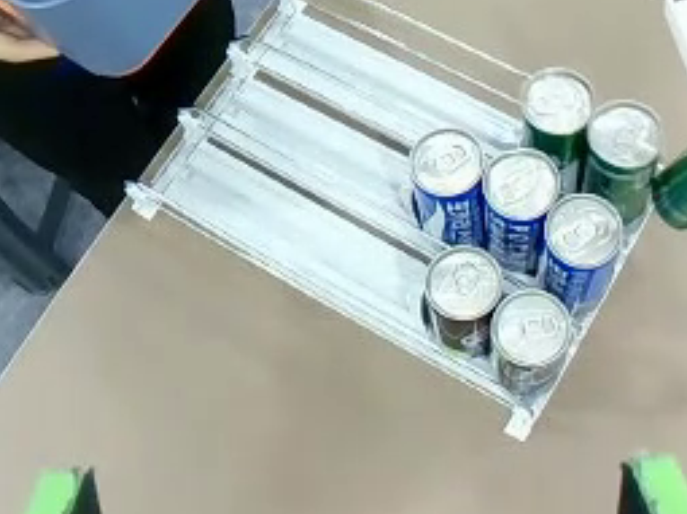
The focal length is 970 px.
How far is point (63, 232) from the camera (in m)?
1.810
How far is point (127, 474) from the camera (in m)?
0.728
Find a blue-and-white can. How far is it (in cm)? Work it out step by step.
Pixel: (583, 232)
Edge pixels: (547, 250), (617, 257)
Span in the image = √((617 − 547)² + (257 − 250)²) = 70 px
Physical span ≈ 4.7 cm
Depth = focal length × physical span / span in the image = 970 × 4.7 / 70 = 65.1 cm
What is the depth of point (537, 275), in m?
0.720
